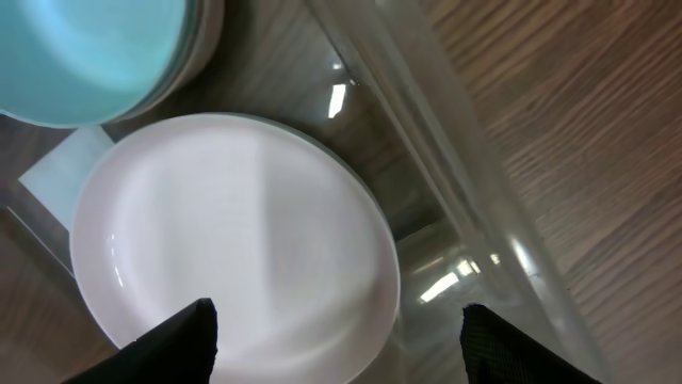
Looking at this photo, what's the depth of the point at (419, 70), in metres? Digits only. 0.184
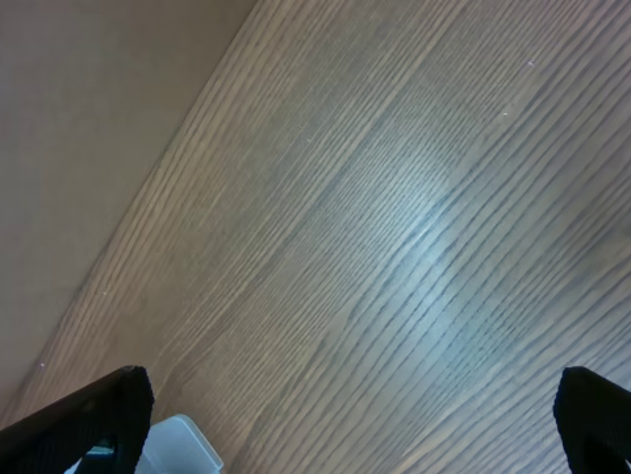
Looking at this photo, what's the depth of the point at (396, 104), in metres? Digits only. 0.358
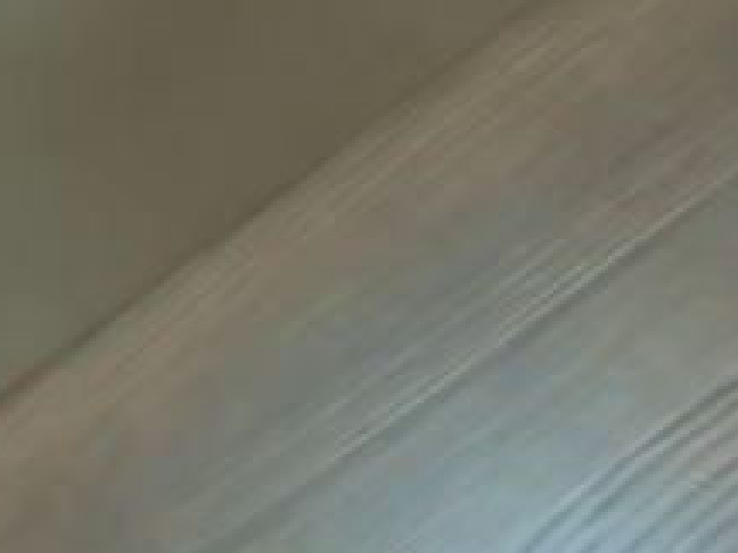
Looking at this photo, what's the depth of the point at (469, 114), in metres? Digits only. 0.675
